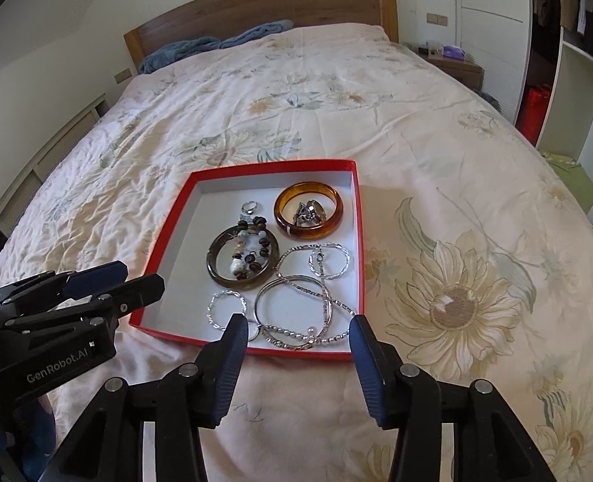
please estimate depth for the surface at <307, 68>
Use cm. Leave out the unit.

68.9

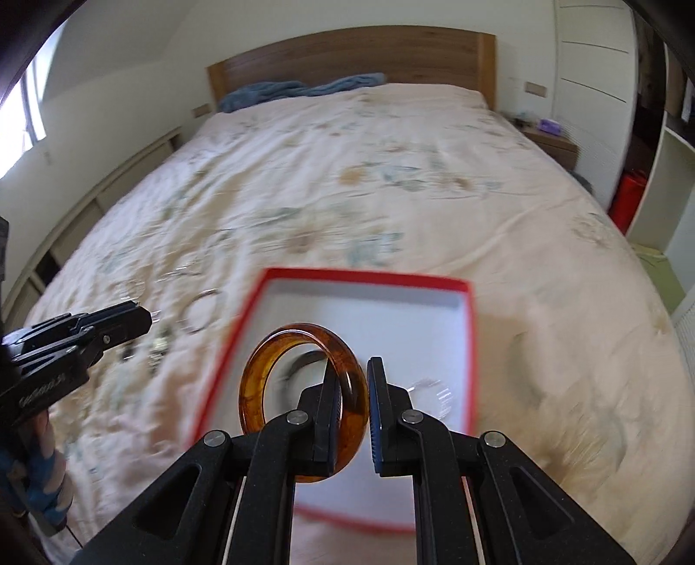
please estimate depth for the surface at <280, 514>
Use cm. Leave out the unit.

4.2

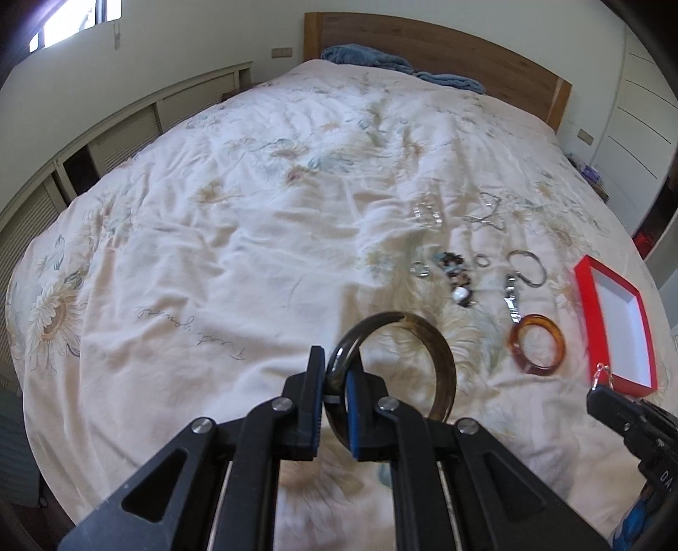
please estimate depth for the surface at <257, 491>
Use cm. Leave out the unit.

4.4

